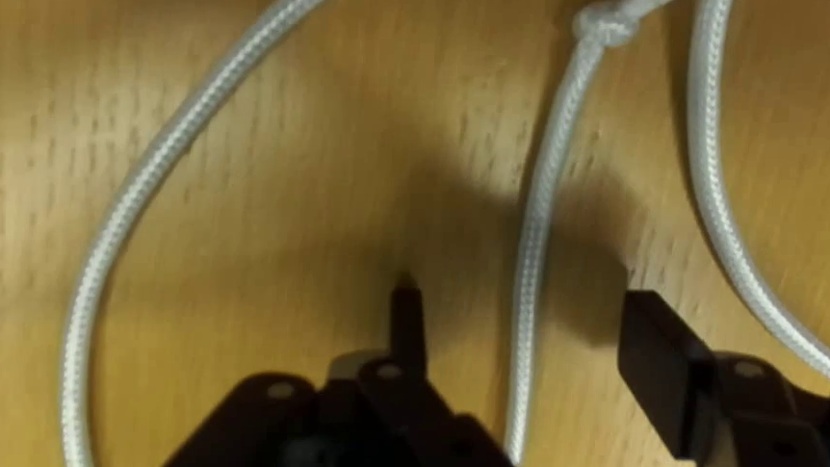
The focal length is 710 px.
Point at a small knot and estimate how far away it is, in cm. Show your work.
Location: (607, 23)
Opposite edges: (576, 16), (636, 30)
Apparent size = √((636 - 576)² + (30 - 16)²) = 62 px
Actual size ≈ 1.4 cm
Depth = focal length × actual size / apparent size = 710 × 1.4 / 62 = 16.0 cm
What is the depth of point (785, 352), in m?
0.182
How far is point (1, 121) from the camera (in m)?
0.148
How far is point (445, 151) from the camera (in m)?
0.159
